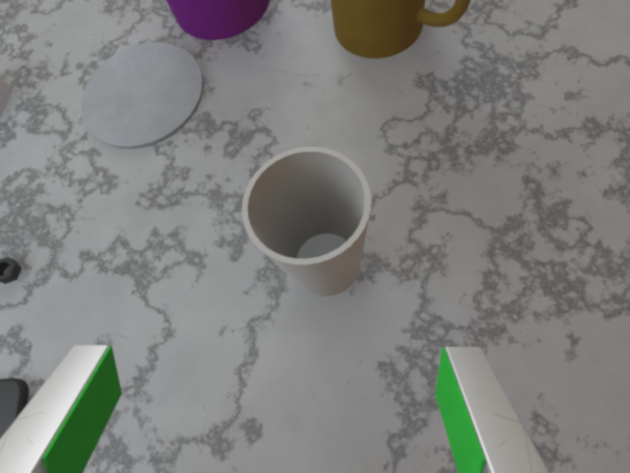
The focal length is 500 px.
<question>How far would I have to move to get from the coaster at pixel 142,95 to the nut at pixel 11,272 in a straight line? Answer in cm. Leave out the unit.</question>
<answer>16.9</answer>
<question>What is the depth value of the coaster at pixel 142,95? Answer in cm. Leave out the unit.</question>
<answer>41.0</answer>
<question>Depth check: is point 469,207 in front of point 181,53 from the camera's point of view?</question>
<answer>yep</answer>
